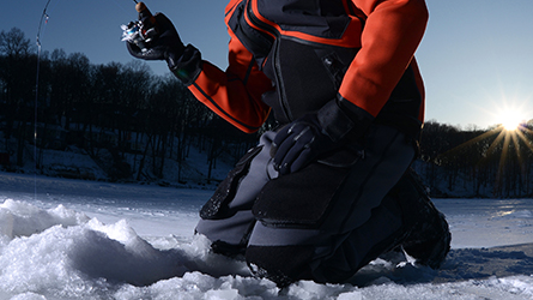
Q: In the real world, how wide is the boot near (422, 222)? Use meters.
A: From the image, the width of the boot near (422, 222) is estimated at 0.106 m.
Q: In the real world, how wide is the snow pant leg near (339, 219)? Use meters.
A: From the image, the width of the snow pant leg near (339, 219) is estimated at 0.258 m.
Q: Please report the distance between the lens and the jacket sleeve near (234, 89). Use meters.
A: Looking through the camera, the jacket sleeve near (234, 89) is about 1.643 m away.
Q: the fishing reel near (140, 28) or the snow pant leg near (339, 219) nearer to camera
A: Comparing how far the fishing reel near (140, 28) and the snow pant leg near (339, 219) are from the camera, the nearer is the snow pant leg.
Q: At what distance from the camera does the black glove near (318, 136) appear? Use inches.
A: Measured from the camera, the black glove near (318, 136) is 47.0 in away.
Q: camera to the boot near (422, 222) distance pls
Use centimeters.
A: The z-distance from the camera to the boot near (422, 222) is 135.6 cm.
